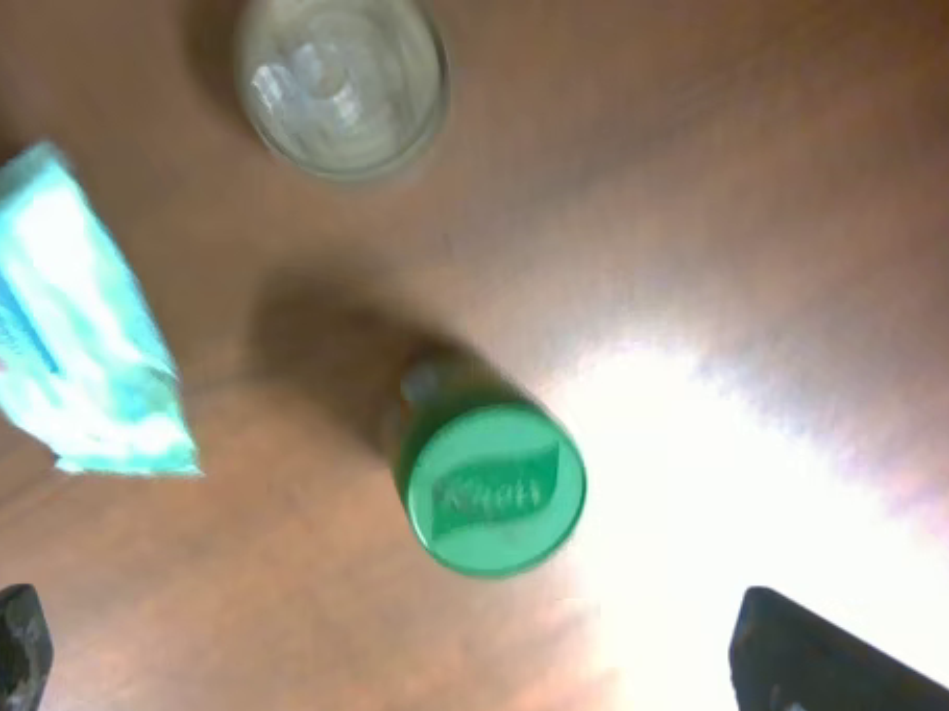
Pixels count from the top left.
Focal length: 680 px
The can seen at [487, 457] sits 5.6 in from the gripper's fingertips.
Compared with the fingertips, the pale green wipes pack seen at [36, 282] sits off to the side by 5.0 in left.
